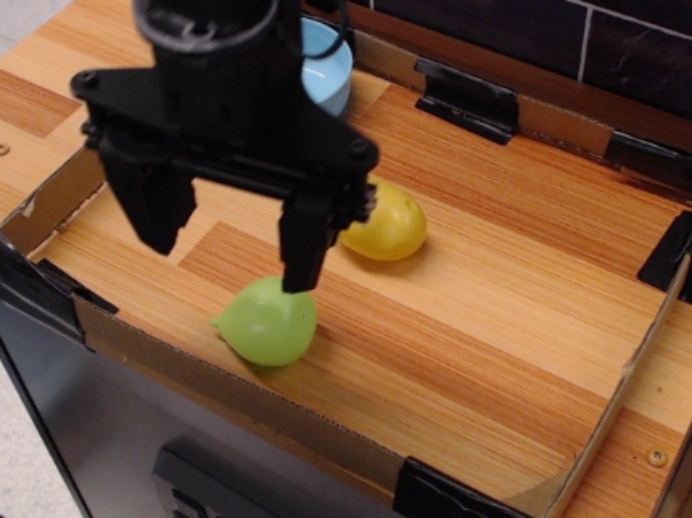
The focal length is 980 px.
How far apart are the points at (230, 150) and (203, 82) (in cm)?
2.6
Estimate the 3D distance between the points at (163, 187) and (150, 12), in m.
0.088
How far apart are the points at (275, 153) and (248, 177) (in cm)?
2.4
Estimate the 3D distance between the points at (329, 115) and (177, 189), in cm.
7.6
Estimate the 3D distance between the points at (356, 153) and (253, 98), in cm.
3.5
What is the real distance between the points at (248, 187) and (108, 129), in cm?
4.9
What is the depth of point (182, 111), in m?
0.294
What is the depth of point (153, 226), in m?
0.339
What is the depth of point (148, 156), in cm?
32.2
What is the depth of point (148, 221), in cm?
33.7
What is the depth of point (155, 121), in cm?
30.3
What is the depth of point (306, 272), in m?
0.328
